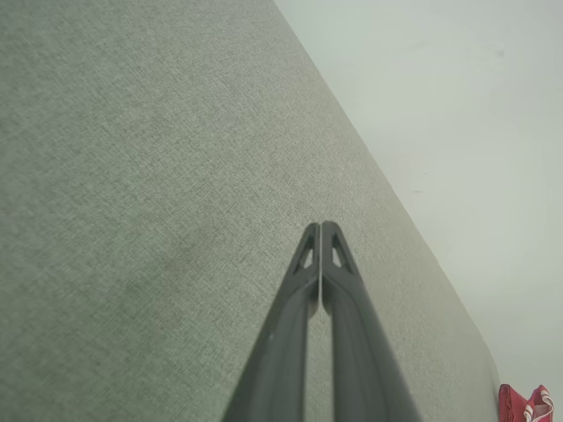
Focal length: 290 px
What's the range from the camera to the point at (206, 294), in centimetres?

16.6 centimetres

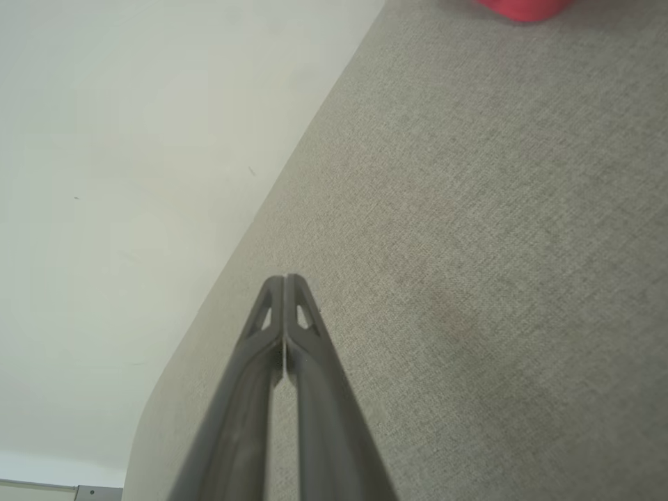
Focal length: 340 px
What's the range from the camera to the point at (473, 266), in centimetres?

16.9 centimetres

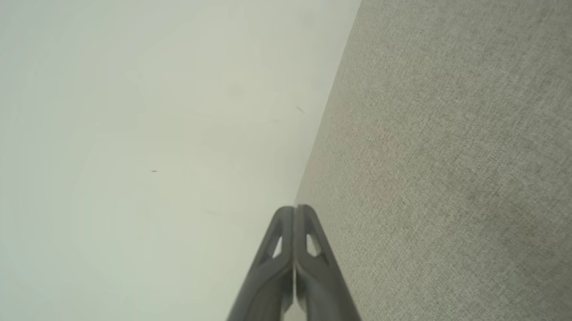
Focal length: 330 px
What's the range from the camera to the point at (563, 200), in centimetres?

12.2 centimetres

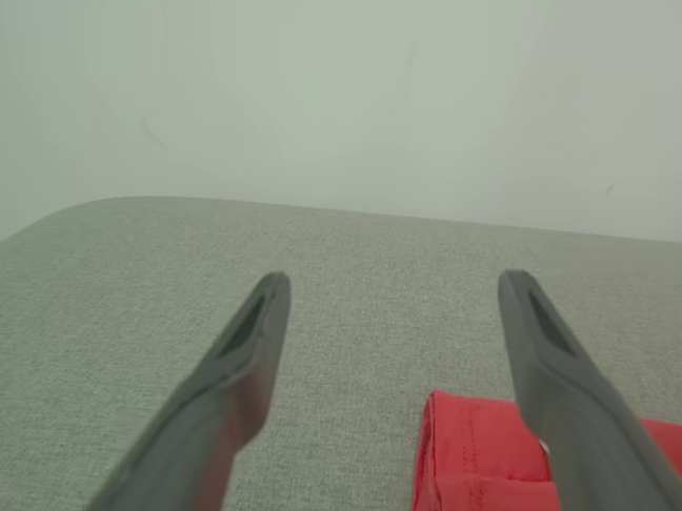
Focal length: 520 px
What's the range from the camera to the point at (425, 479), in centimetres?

20.6 centimetres

